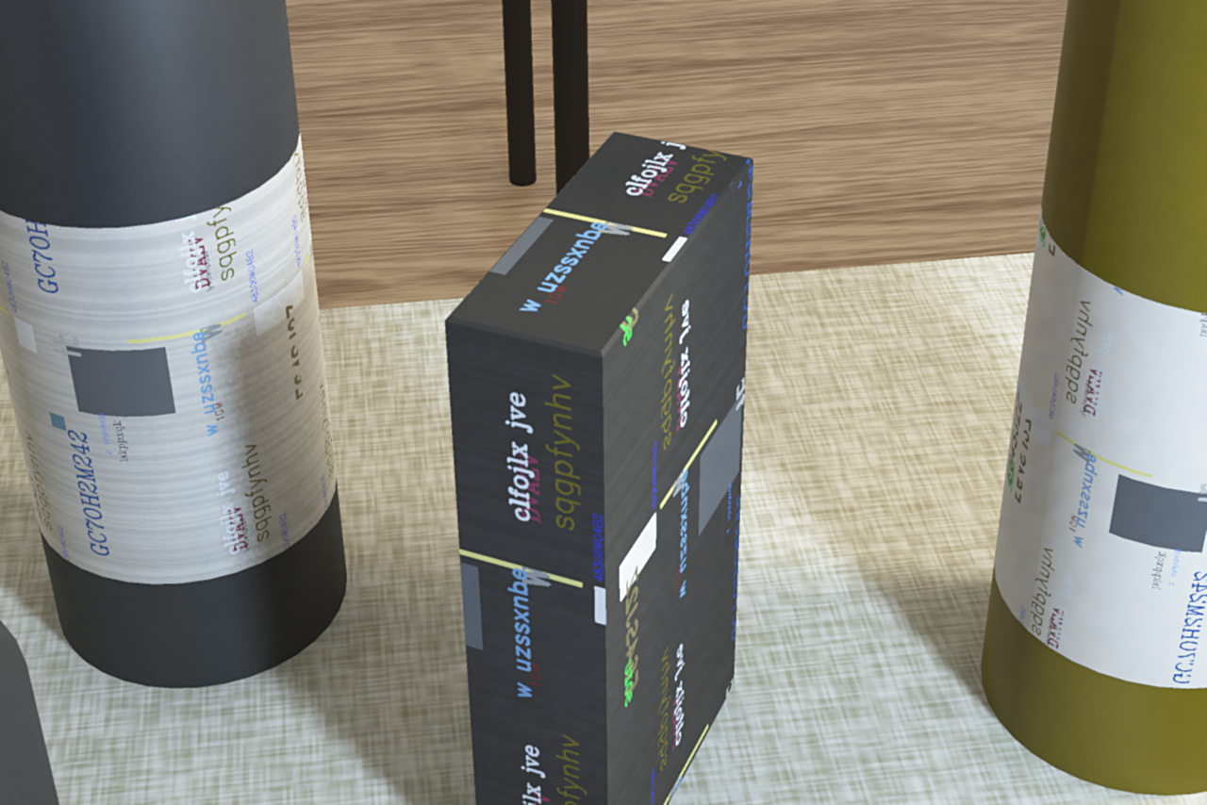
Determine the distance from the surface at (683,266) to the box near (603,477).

Around 53 millimetres, point to point.

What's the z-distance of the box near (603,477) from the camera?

About 445 millimetres.

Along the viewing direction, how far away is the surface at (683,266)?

I'd say 463 millimetres.

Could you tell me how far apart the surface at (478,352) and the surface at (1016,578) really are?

I get 189 millimetres.

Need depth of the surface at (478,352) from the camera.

The depth is 440 millimetres.

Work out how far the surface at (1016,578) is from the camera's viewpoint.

I'd say 554 millimetres.

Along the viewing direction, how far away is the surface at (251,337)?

Maybe 542 millimetres.

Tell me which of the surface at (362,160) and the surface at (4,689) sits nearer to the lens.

The surface at (4,689) is nearer the lens.

